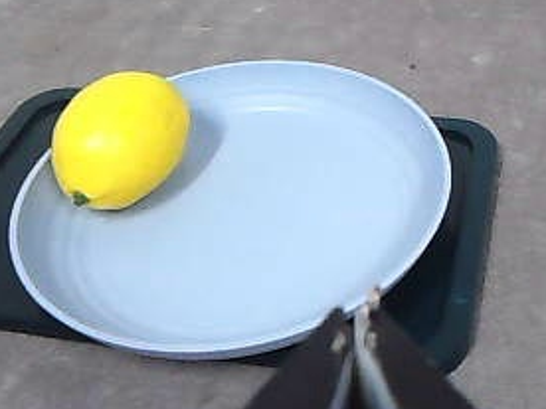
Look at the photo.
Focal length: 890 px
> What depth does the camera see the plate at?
43.0 centimetres
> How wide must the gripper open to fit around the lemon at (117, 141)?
7.1 centimetres
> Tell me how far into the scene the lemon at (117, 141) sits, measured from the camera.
40.2 centimetres
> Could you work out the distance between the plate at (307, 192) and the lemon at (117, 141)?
9.2 centimetres
